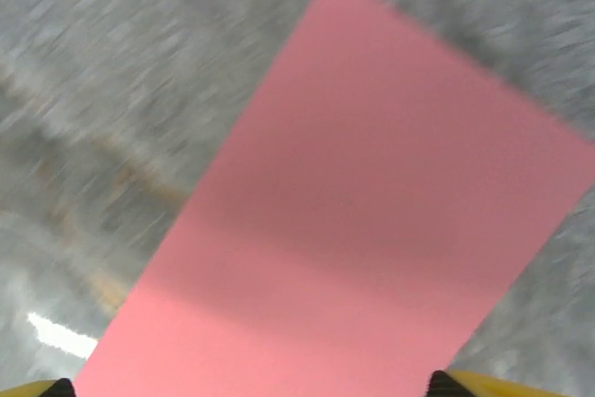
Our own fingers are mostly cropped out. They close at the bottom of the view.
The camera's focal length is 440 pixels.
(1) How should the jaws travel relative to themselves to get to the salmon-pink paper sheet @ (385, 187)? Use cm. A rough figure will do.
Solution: 4 centimeters to the right; 3 centimeters up; 5 centimeters forward
